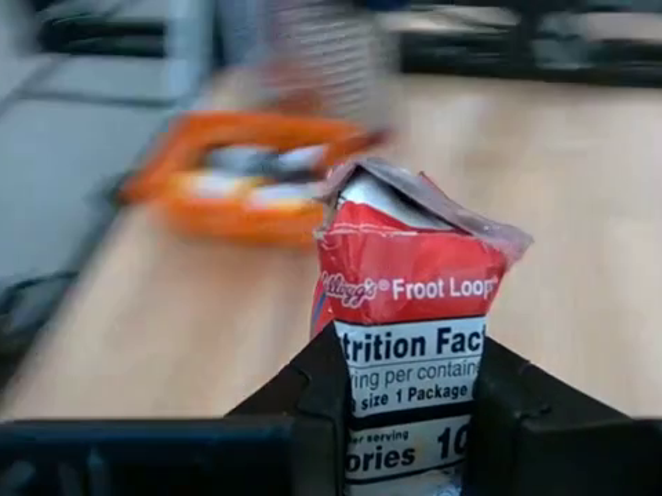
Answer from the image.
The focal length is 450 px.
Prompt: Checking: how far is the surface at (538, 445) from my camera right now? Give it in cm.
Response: Approx. 5.3 cm.

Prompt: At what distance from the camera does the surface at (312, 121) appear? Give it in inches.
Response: Approx. 15.7 in.

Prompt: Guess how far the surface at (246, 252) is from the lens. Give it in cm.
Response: Approx. 37.8 cm.

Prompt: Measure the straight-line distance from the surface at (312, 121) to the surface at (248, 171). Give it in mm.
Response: Approx. 72 mm.

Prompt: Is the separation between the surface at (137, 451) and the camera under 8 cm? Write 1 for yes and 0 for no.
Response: 1

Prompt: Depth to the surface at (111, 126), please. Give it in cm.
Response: Approx. 198.3 cm.

